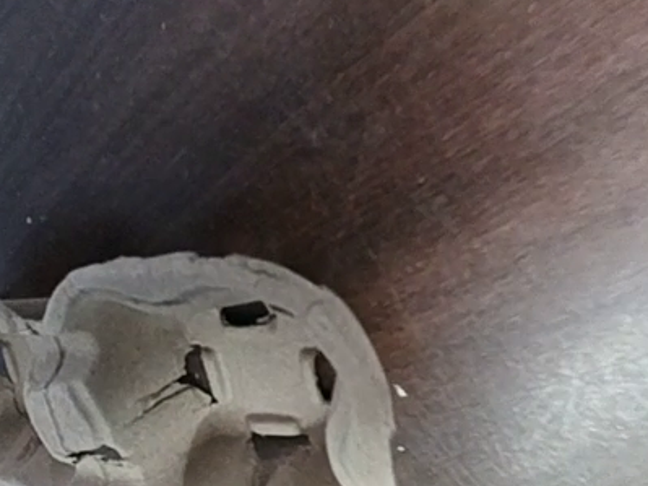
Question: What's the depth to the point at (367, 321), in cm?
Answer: 16.0

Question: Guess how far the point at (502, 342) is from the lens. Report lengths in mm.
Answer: 149

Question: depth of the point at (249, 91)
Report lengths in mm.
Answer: 154

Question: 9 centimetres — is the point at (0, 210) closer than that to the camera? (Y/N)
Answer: N

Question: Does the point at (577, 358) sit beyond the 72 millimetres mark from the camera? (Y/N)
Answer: Y

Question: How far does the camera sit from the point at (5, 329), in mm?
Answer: 150

